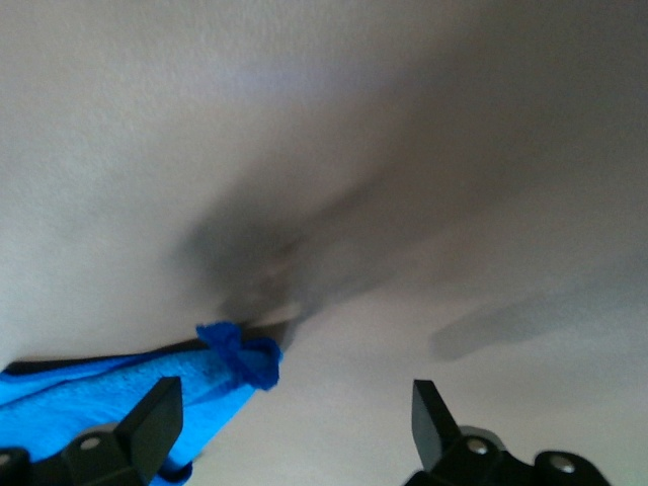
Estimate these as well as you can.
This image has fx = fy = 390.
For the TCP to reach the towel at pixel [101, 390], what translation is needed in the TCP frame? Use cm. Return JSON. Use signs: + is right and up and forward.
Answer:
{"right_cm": -11, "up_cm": -2, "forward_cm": 4}
